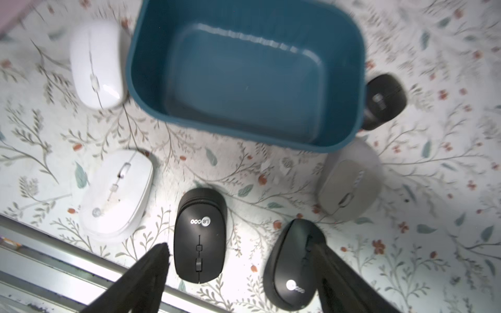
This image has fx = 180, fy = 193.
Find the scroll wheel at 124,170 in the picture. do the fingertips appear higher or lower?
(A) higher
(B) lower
B

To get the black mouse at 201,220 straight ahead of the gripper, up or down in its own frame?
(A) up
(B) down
B

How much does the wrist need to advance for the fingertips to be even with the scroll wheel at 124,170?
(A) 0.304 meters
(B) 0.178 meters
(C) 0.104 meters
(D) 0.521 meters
C

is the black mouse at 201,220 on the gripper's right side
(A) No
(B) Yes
A

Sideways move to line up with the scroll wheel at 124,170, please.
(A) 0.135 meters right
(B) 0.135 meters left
B

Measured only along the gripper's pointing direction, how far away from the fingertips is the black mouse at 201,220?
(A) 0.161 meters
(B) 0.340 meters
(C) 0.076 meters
C

